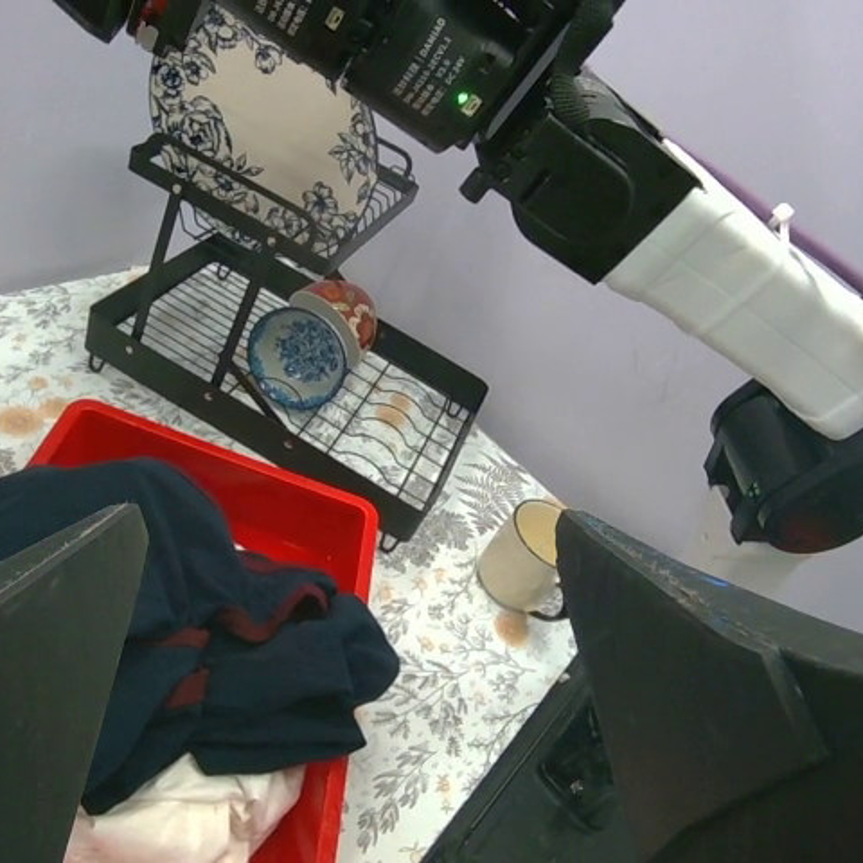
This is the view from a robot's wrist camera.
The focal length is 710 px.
how far from the navy cloth at (247, 669) are the gripper tips right now
No need to be exact.
Roughly 36 cm.
My fingers vs the white cloth at (191, 817): how far apart, left to right? No need to be exact.
Roughly 10 cm left.
